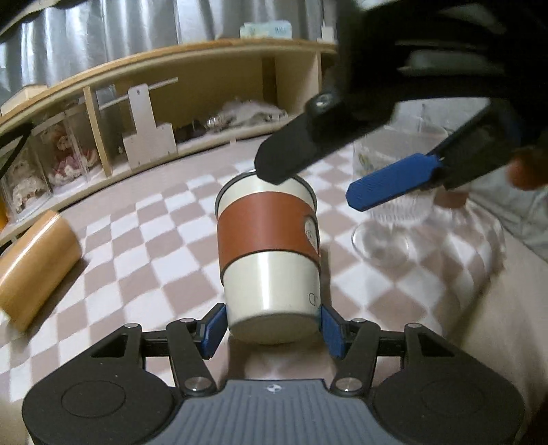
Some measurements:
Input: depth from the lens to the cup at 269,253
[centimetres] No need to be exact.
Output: 13 cm
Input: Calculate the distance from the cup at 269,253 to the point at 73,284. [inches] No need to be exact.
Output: 9 in
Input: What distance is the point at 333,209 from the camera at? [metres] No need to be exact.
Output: 0.29 m
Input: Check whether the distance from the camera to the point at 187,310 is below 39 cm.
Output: yes
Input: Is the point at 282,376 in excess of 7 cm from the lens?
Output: yes
